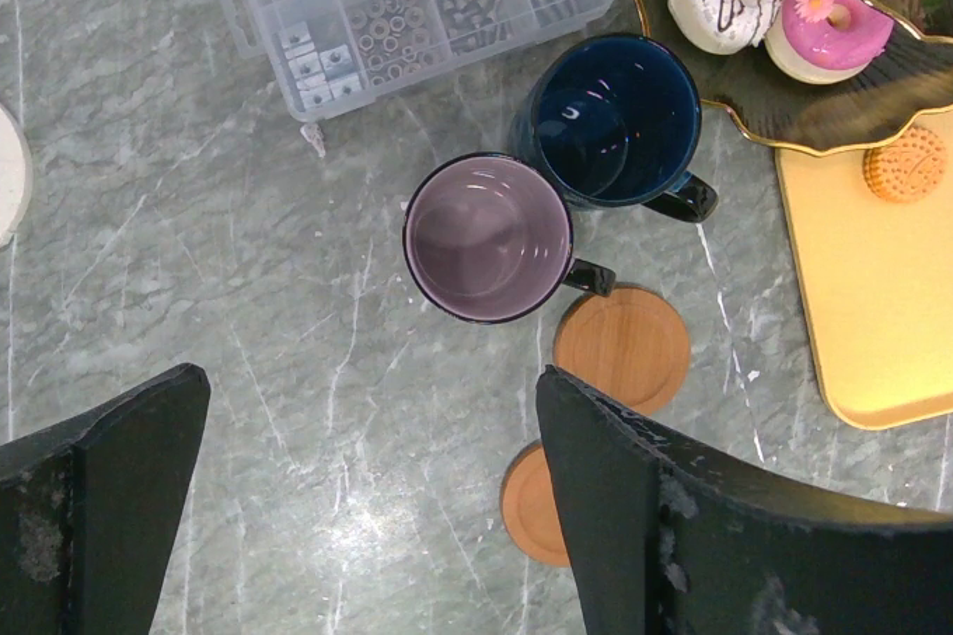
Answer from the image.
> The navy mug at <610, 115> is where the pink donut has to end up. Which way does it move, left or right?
left
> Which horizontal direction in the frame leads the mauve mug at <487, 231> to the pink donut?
right
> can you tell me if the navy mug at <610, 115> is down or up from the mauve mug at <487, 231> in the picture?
up
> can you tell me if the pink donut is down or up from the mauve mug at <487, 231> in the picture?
up
